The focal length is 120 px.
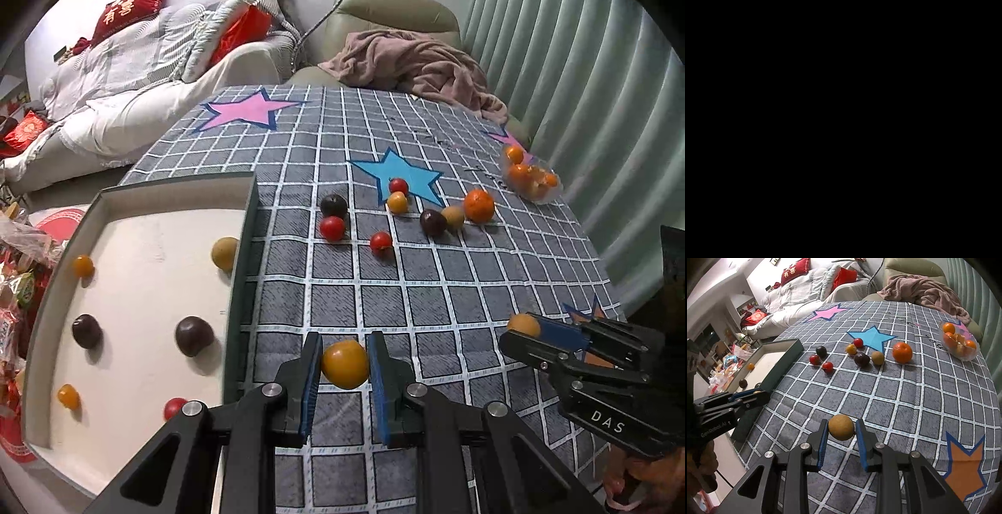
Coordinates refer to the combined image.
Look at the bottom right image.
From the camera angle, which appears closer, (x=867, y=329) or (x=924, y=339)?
(x=924, y=339)

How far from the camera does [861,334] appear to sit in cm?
28.4

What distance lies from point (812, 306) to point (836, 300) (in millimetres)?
367

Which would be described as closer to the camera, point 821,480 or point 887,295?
point 821,480

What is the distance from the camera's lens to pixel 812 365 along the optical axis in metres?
0.26

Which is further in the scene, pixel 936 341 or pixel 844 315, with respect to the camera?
pixel 844 315

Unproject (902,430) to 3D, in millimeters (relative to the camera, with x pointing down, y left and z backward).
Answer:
(50, -79, -139)

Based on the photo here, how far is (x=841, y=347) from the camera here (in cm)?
26.7

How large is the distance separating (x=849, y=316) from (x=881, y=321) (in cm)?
13.3

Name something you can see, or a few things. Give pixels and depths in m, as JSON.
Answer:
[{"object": "cloth", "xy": [913, 399], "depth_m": 0.158}]

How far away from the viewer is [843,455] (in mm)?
140

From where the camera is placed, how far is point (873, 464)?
0.202 ft

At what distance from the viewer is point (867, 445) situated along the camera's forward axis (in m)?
0.08

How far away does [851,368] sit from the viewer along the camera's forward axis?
8.74 inches

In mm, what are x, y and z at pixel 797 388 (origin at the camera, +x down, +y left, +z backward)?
(-8, 87, -226)

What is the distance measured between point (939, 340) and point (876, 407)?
0.27m

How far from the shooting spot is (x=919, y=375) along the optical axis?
7.00 inches

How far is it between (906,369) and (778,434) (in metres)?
0.25
